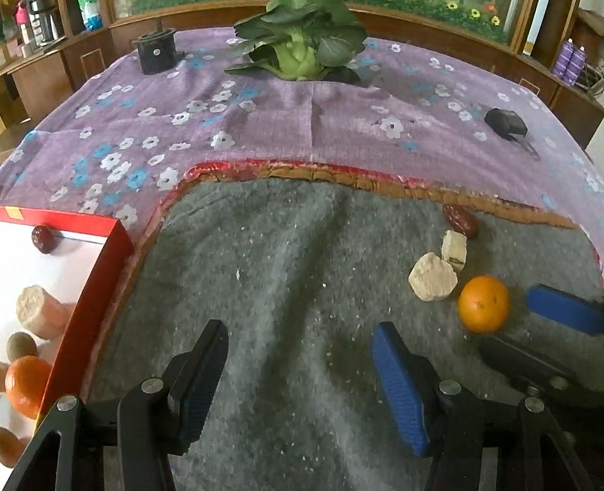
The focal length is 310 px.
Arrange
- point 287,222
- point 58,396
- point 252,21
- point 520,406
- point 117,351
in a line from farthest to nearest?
point 252,21 > point 287,222 > point 117,351 > point 58,396 > point 520,406

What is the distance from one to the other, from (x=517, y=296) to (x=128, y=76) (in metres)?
0.561

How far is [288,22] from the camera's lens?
0.271 meters

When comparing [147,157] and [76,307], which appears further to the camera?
[147,157]

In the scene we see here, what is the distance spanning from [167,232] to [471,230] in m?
0.207

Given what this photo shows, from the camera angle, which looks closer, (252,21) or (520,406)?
(520,406)

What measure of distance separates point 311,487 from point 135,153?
0.293 metres

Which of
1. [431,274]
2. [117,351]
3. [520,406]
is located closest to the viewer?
[520,406]

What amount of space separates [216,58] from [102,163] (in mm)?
270

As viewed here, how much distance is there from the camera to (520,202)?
231 millimetres

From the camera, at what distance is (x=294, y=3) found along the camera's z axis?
0.907 ft

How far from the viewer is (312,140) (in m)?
0.262

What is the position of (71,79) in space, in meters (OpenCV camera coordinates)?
(-1.045, -0.771, 0.936)

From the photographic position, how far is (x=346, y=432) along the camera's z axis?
125mm

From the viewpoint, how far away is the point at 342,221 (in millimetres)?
200

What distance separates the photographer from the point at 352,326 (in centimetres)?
16.0

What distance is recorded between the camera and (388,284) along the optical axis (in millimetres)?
176

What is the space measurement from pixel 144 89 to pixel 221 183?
267 mm

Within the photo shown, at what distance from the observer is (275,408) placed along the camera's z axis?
13.0cm

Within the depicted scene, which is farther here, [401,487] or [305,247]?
[305,247]

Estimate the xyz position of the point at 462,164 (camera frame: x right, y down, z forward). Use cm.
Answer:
(15.1, -7.6, 25.2)

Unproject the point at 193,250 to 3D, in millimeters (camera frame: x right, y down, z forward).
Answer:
(-67, 3, 181)

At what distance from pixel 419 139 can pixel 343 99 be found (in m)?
0.096
